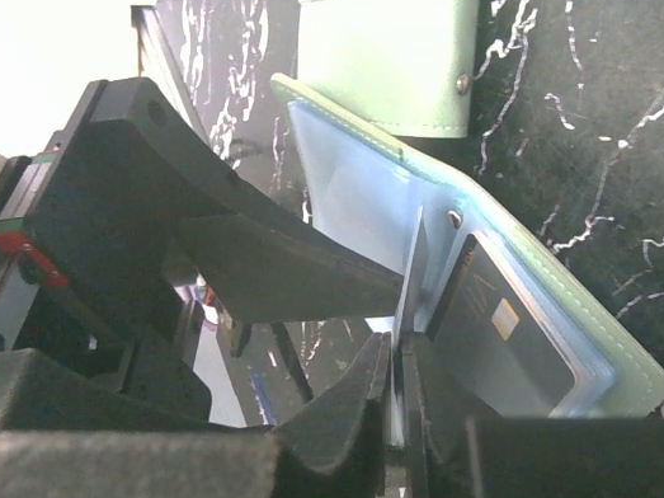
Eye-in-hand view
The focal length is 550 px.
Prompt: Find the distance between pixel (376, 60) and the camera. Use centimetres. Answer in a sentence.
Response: Pixel (376, 60) sits 17.3 centimetres from the camera.

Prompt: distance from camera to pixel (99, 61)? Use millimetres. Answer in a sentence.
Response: Looking through the camera, pixel (99, 61) is about 679 millimetres away.

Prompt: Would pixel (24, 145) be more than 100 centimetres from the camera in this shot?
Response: No

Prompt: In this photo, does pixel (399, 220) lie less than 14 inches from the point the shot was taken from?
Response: Yes

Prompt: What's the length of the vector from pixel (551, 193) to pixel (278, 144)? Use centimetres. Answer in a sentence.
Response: Pixel (551, 193) and pixel (278, 144) are 20.8 centimetres apart.

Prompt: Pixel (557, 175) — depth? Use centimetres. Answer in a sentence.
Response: From the viewpoint of this photo, pixel (557, 175) is 14.7 centimetres away.

